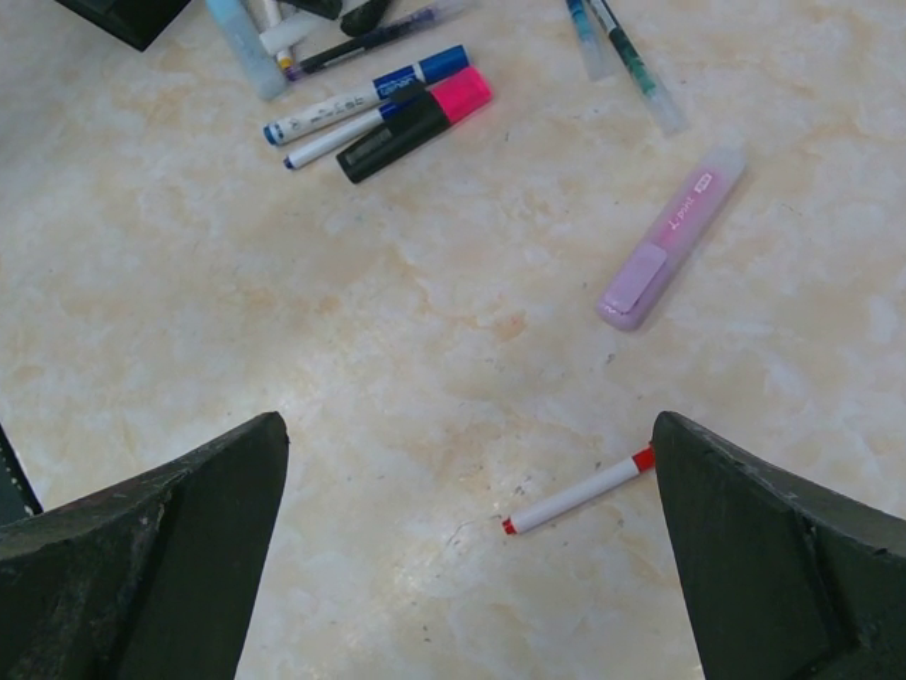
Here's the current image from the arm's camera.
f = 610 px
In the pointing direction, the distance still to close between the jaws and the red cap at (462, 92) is 28.7 cm.
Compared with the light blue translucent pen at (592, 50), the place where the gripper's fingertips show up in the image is lower.
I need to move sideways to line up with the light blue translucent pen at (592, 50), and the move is 7.3 cm to the right.
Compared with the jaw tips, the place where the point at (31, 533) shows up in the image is lower.
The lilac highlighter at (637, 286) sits 19.2 cm from the gripper's fingertips.
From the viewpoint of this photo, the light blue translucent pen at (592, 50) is 38.8 cm away.
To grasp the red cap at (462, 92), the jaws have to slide left.
